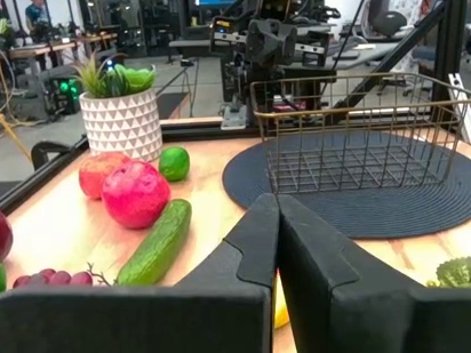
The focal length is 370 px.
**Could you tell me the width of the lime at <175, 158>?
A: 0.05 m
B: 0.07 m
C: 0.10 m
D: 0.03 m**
A: 0.05 m

